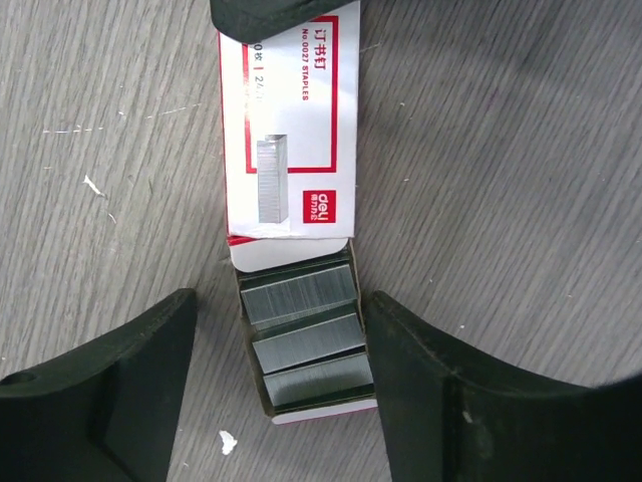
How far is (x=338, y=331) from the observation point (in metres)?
0.14

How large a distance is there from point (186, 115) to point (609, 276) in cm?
15.1

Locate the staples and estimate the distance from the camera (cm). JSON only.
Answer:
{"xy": [308, 341], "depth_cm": 14.4}

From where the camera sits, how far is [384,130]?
5.48 inches

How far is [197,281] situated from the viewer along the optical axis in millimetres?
147

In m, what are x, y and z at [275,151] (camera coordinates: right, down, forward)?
(-0.014, -0.026, 0.126)

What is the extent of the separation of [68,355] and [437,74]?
126mm

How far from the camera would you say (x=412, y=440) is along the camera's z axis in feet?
0.31

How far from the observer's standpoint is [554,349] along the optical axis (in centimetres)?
16.0

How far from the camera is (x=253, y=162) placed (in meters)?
0.13

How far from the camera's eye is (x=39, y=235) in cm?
14.0

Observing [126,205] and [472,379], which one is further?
[126,205]

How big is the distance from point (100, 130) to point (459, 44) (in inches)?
4.52

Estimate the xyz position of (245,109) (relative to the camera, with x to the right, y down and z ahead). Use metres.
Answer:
(-0.022, -0.037, 0.123)

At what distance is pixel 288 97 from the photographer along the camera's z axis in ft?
0.40

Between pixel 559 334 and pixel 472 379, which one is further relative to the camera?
pixel 559 334

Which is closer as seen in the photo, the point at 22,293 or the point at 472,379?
the point at 472,379

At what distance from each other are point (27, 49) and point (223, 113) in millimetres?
67
